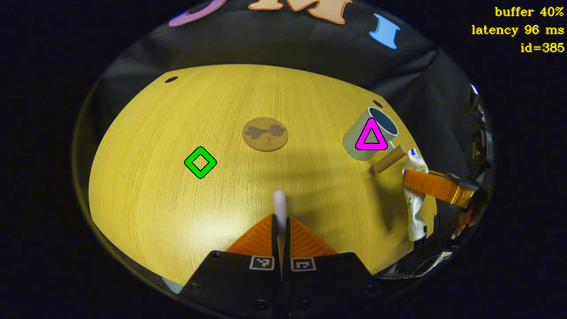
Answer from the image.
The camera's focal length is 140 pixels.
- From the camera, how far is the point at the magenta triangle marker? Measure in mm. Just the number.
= 192
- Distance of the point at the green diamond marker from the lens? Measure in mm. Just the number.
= 196
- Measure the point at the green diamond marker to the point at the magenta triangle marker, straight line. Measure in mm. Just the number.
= 277
